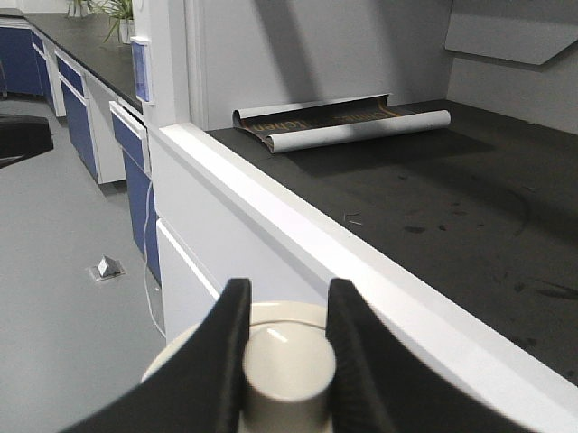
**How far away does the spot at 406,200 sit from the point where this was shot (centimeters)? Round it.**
That's 63 centimeters.

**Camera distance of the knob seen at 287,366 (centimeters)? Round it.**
Close to 8 centimeters.

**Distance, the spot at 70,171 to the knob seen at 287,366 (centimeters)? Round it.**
~302 centimeters

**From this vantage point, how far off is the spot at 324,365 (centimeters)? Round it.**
8 centimeters.

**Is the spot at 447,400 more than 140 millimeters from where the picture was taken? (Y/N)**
N.

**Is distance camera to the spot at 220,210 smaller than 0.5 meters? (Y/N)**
N.

